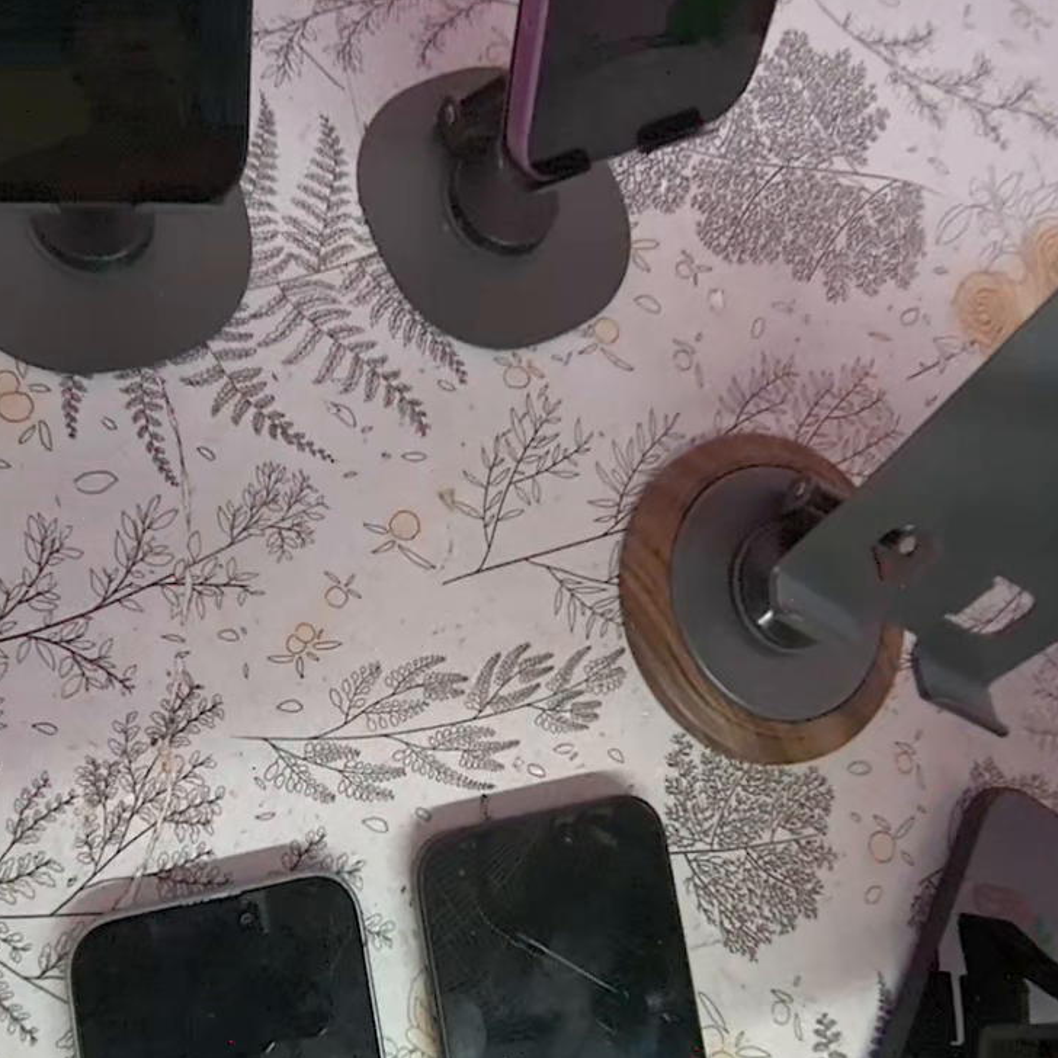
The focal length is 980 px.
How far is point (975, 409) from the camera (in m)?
0.194
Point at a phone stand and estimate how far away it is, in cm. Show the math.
Position in the image: (505, 256)
Endpoints: (381, 108), (592, 318)
Apparent size = √((592 - 381)² + (318 - 108)²) = 298 px
True size ≈ 8.6 cm
Depth = focal length · true size / apparent size = 980 · 8.6 / 298 = 28.3 cm
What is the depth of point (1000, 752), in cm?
31.2
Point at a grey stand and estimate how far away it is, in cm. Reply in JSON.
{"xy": [89, 287], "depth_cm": 26.0}
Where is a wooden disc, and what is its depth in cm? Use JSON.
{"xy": [757, 741], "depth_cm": 28.3}
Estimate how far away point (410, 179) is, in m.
0.288
